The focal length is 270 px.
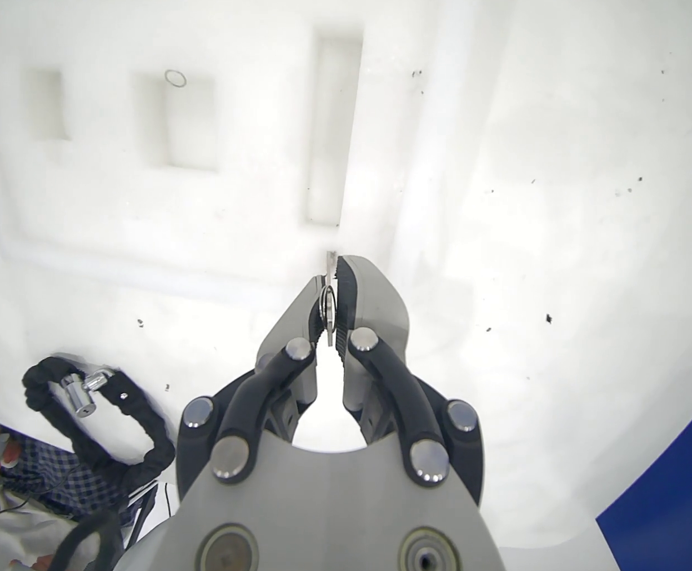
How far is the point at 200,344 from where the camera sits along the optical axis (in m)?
0.246

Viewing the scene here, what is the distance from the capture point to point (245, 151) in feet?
0.466

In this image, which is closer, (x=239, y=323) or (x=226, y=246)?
(x=226, y=246)

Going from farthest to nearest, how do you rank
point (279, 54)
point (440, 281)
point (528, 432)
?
point (528, 432) > point (440, 281) > point (279, 54)

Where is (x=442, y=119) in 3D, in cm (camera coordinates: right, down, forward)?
(4.6, -8.0, 12.3)

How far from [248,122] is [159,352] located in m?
0.237

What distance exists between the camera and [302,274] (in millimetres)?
169

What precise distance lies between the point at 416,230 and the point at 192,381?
0.872ft

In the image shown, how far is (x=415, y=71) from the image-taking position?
0.116m

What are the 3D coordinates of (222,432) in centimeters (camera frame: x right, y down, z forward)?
(-2.9, 3.4, 6.1)

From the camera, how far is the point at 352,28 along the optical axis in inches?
4.41

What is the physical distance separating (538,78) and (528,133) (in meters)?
0.028

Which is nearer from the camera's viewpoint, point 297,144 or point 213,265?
point 297,144

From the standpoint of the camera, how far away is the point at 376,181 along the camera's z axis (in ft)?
0.461

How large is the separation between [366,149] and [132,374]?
1.075ft

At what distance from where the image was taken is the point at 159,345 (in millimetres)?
252

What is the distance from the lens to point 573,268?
179 millimetres
